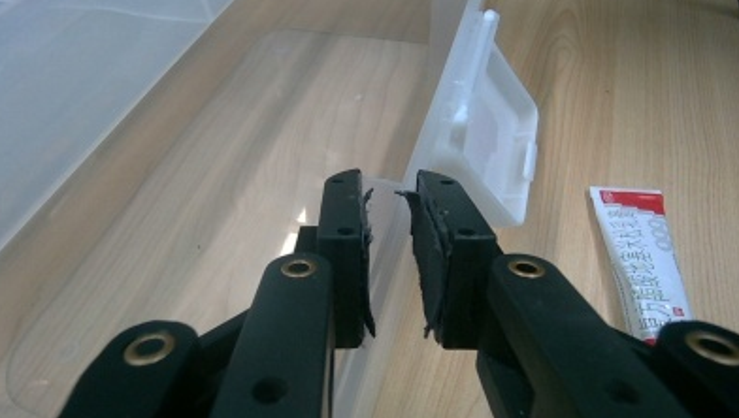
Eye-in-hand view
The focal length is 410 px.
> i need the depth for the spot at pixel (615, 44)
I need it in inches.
About 11.9 inches
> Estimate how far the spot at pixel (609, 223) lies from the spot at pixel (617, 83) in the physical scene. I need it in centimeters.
About 12.5 centimeters
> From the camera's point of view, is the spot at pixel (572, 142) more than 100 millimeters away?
Yes
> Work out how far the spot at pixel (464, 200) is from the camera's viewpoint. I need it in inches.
About 3.7 inches
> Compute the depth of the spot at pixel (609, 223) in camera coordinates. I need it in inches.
About 8.0 inches
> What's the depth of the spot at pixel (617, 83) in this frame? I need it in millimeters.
About 276 millimeters
